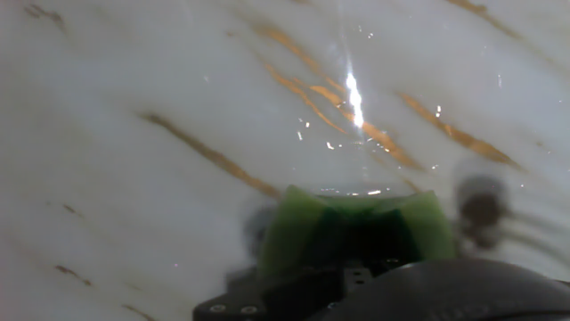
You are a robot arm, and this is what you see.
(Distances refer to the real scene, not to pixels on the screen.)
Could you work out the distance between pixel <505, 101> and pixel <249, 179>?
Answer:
Straight line: 5.6 inches.
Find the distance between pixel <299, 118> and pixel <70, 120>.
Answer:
Roughly 5.0 inches.
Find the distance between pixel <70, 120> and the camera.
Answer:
8.9 inches or so.
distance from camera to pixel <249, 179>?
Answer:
Roughly 8.8 inches from the viewpoint.
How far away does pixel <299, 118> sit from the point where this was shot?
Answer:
The camera is 8.7 inches from pixel <299, 118>.
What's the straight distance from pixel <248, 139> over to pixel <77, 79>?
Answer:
4.0 inches or so.
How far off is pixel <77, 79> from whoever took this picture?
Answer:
Approximately 8.9 inches.
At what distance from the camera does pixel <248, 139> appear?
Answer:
Around 8.8 inches.
